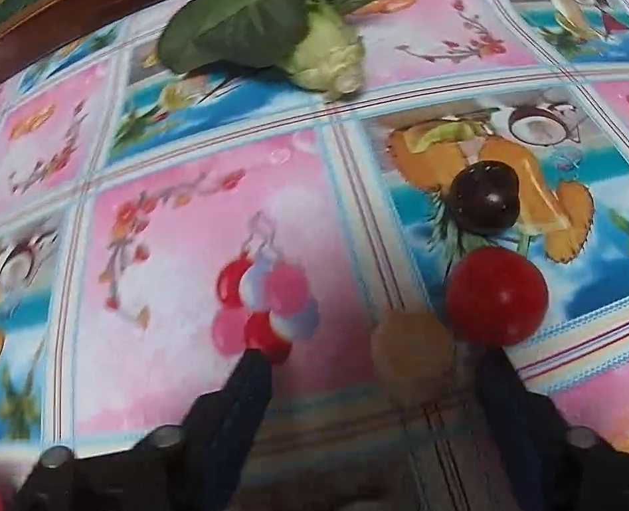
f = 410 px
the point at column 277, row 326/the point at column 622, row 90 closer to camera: The point at column 277, row 326
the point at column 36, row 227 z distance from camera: 7.8 inches
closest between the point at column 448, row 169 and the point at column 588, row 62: The point at column 448, row 169
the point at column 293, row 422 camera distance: 4.8 inches
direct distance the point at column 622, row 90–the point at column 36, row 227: 14.0 inches
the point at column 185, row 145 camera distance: 8.1 inches
